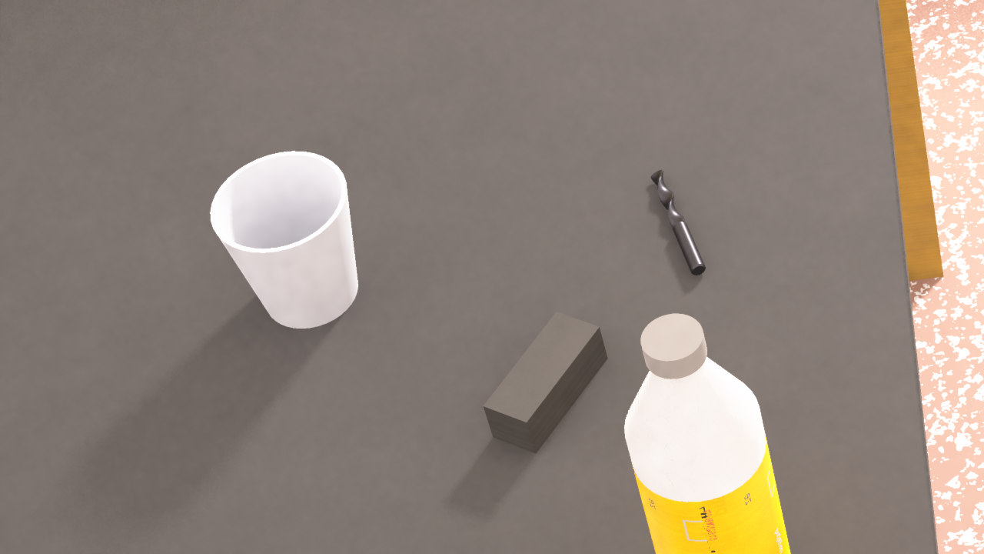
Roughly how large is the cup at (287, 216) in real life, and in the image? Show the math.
Real size ≈ 10.2 cm
Opposite edges: (252, 161), (347, 307)
Size in the image = √((347 - 252)² + (307 - 161)²) = 174 px
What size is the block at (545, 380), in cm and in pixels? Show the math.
Real size ≈ 8.3 cm
Opposite edges: (501, 440), (589, 323)
Size in the image = √((589 - 501)² + (440 - 323)²) = 146 px
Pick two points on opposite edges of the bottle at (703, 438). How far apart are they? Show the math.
Real size ≈ 6.6 cm
Opposite edges: (629, 455), (763, 426)
Size in the image = √((763 - 629)² + (455 - 426)²) = 137 px
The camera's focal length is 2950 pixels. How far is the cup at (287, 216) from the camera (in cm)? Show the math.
Depth = focal length × real size / size in the image = 2950 × 10.2 / 174 = 172.9 cm
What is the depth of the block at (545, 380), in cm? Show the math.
Depth = focal length × real size / size in the image = 2950 × 8.3 / 146 = 167.7 cm
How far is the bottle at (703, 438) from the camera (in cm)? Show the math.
Depth = focal length × real size / size in the image = 2950 × 6.6 / 137 = 142.1 cm
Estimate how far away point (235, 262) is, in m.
1.71
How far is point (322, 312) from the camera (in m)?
1.73
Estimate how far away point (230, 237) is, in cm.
171.8
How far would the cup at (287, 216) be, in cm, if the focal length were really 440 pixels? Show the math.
Depth = focal length × real size / size in the image = 440 × 10.2 / 174 = 25.8 cm
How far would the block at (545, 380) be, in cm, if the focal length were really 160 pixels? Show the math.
Depth = focal length × real size / size in the image = 160 × 8.3 / 146 = 9.1 cm
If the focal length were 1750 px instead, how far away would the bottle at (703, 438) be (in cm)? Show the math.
Depth = focal length × real size / size in the image = 1750 × 6.6 / 137 = 84.3 cm
